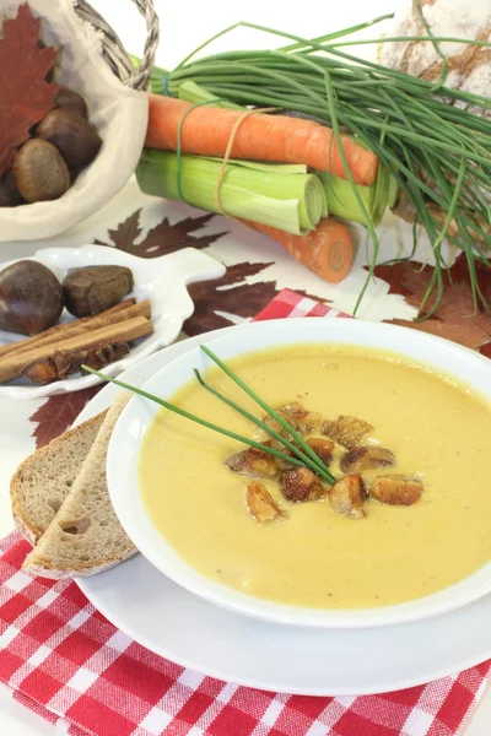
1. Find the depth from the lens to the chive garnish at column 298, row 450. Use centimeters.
Its depth is about 55.5 centimeters.
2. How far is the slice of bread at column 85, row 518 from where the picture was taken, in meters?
Looks like 0.569 meters.
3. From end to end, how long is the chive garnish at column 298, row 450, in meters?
I'd put the chive garnish at column 298, row 450 at 0.115 meters.
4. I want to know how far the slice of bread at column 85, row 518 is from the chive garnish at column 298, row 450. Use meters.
About 0.097 meters.
